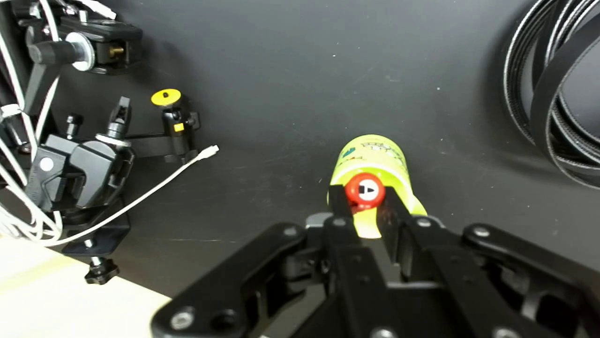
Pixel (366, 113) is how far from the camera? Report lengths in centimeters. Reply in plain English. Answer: The distance between the lens and pixel (366, 113) is 40.8 cm.
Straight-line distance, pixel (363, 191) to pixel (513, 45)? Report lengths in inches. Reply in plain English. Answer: Taking depth into account, pixel (363, 191) and pixel (513, 45) are 10.5 in apart.
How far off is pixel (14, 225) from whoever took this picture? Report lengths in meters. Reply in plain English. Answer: In this image, the depth of pixel (14, 225) is roughly 0.468 m.
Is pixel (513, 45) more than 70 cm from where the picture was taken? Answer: No
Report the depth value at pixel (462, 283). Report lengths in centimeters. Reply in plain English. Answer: The distance between the lens and pixel (462, 283) is 8.8 cm.
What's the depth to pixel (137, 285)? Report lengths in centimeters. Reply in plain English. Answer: Seen from the camera, pixel (137, 285) lies at a depth of 61.8 cm.
